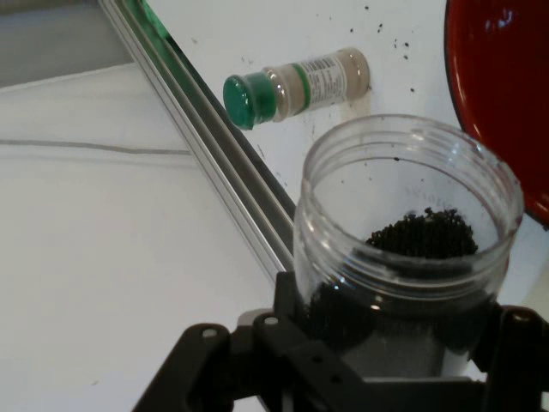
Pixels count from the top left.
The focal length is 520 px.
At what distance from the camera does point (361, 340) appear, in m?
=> 0.143
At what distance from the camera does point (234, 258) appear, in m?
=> 0.747
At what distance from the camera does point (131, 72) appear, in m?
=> 1.001
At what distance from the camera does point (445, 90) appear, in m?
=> 0.326
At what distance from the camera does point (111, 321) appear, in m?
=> 0.667
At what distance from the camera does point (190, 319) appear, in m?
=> 0.679
